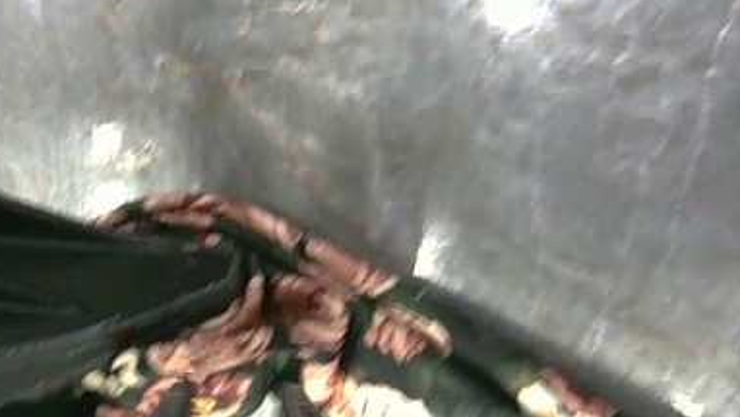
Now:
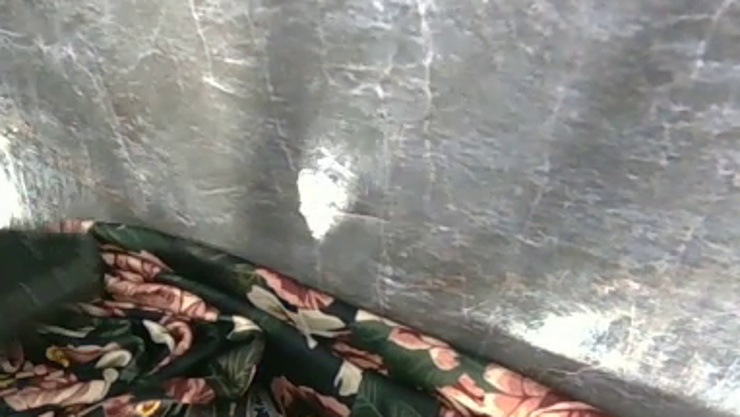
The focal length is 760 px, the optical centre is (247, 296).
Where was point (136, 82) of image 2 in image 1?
[409, 126]
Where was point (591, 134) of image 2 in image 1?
out of view
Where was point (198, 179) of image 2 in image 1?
[439, 217]
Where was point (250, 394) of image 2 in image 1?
moved
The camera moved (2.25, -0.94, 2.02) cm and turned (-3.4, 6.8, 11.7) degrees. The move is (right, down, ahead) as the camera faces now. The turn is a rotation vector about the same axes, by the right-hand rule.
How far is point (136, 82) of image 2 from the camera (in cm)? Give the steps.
In image 1: (409, 126)
Lens distortion: small
Corrected for the turn = (409, 126) rotated by (3.4, -6.8, -11.7) degrees = (277, 61)
Shift in x = 277 - 136 = 141 px
Pixels from centre = 277 - 247 = 30 px
Depth = (focal length × move right - pixels from centre × move ahead) / shift = (760 × 2.25 - 30 × 2.02) / 141 = (1710 - 60.6) / 141 = 1649.4 / 141 = 11.7 cm
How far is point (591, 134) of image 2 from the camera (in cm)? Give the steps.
In image 1: out of view, so can't triangulate
Estimated depth ≈ 8.6 cm
